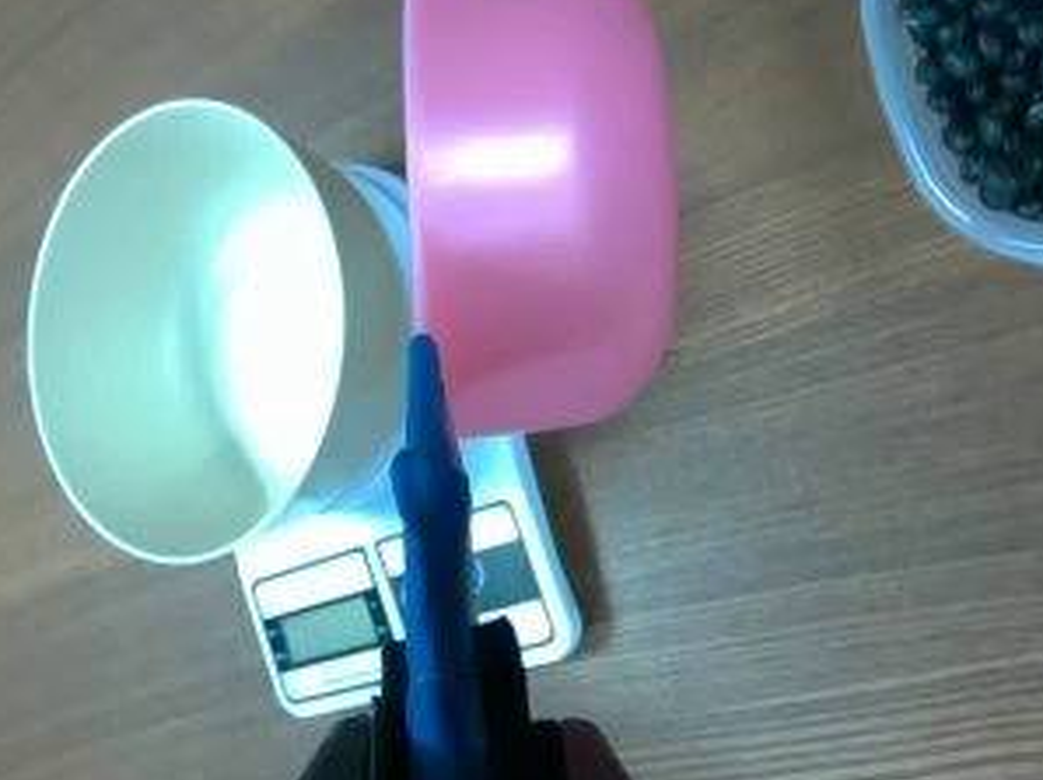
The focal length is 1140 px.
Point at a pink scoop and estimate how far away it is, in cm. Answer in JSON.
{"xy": [540, 145], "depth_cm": 13.7}
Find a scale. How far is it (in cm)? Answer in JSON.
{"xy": [323, 564], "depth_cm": 47.0}
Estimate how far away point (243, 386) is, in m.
0.479
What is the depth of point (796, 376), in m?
0.383
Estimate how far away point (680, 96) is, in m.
0.409
